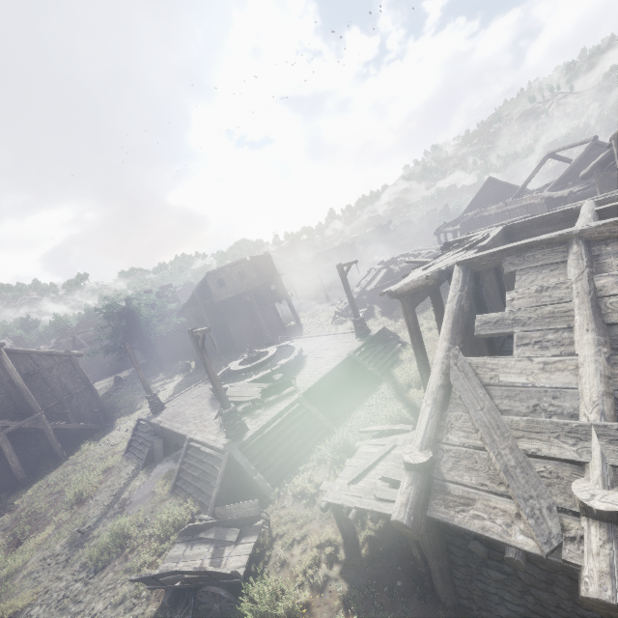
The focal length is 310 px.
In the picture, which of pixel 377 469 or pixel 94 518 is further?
pixel 94 518

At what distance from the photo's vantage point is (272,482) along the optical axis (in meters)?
11.2

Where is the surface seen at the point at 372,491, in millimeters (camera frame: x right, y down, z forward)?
(1523, 4383, 7441)

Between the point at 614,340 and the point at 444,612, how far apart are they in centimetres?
596

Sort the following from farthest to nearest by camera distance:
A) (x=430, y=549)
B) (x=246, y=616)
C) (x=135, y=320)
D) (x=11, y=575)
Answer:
(x=135, y=320)
(x=11, y=575)
(x=246, y=616)
(x=430, y=549)

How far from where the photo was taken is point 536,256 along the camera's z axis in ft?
23.3

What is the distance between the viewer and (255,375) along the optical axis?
1820 cm

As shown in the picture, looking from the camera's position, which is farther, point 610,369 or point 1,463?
point 1,463

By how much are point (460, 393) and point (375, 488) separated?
3.21m

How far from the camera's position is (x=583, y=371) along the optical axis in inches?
197

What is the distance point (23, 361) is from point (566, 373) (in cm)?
3252

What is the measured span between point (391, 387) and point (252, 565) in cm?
902

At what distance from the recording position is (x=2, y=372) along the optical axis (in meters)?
22.5

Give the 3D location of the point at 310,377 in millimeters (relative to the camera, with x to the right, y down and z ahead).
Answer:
(76, 3556, 16141)

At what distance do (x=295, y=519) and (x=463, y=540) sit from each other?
5.61 m

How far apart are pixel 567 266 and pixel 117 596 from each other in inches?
583

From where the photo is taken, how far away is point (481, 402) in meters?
5.66

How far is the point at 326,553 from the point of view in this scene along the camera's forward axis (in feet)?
25.8

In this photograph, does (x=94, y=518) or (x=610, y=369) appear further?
(x=94, y=518)

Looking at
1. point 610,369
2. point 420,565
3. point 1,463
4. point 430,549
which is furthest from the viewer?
point 1,463

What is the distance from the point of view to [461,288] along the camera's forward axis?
7.98 metres

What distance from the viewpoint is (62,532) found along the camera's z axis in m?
13.4

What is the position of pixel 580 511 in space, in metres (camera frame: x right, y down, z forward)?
(3.51, 2.61, 3.99)
